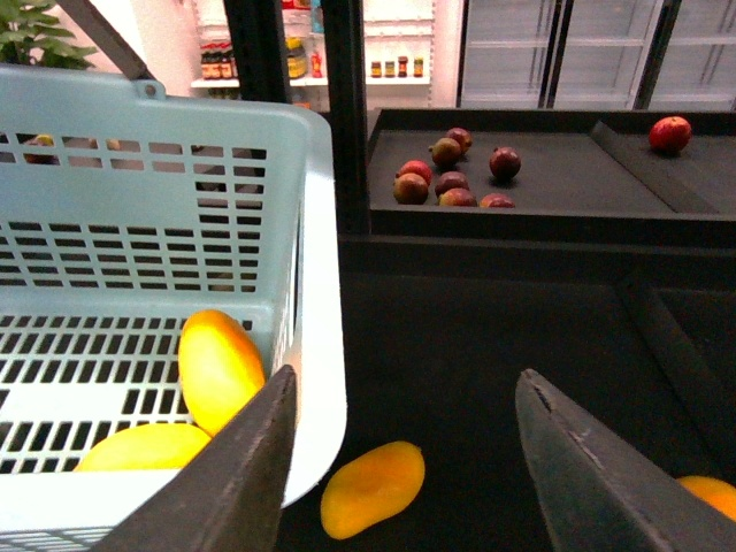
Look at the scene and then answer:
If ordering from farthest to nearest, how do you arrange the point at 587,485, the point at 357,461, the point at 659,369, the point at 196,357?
the point at 659,369, the point at 357,461, the point at 196,357, the point at 587,485

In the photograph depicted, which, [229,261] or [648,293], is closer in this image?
[229,261]

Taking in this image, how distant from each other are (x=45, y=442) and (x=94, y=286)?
14.3cm

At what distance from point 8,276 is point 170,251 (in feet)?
0.47

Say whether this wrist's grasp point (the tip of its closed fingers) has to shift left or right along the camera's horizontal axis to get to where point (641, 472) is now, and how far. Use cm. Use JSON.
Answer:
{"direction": "right", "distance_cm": 3.3}

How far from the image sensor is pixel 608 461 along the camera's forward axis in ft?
0.23

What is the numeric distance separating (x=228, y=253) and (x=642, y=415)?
532 millimetres

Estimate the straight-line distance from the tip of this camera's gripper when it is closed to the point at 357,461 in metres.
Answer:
0.40

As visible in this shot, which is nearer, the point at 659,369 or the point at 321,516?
the point at 321,516

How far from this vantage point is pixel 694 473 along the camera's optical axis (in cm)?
50.2

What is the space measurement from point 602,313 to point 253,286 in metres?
0.58

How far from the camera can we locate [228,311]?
1.421ft

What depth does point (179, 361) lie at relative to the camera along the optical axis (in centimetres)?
34.4

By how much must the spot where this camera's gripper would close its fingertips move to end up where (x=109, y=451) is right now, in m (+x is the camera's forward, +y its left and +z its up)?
(0.182, 0.169, -0.083)

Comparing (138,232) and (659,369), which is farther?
(659,369)

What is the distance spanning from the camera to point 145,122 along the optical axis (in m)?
0.33

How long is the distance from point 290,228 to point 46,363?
23.7 cm

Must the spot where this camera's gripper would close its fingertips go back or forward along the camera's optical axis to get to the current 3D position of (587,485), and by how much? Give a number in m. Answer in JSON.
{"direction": "back", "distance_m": 0.028}

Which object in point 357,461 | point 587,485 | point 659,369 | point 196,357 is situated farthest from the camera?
point 659,369

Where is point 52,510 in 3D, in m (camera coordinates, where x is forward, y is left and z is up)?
(0.138, 0.096, -0.069)

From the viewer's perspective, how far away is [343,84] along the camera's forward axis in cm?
71.9

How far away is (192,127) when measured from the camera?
0.33 metres

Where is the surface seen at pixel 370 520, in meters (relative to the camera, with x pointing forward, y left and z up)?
(0.425, -0.002, -0.223)

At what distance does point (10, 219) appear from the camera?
1.185 ft

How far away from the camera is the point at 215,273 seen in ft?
1.40

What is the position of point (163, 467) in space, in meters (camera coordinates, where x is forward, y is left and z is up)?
(0.278, 0.125, -0.114)

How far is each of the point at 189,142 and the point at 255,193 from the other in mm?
65
